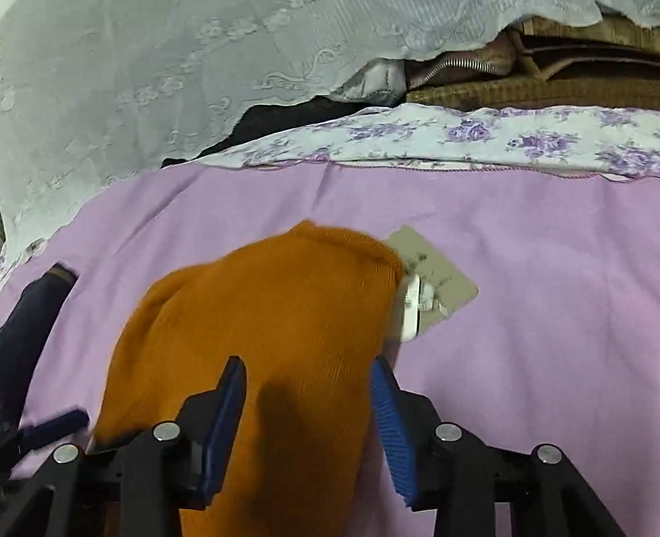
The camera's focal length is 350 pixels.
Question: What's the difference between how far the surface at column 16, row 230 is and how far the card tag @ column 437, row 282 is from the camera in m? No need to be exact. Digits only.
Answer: 0.50

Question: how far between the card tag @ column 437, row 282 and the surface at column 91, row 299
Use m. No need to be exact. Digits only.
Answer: 0.36

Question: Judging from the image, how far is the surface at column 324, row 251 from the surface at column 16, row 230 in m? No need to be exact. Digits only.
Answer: 1.05

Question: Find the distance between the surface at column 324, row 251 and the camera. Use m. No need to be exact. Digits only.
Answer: 0.19

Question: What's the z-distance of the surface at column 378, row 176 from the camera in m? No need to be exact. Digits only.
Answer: 0.30

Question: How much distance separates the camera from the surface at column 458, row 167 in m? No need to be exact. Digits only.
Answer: 0.27

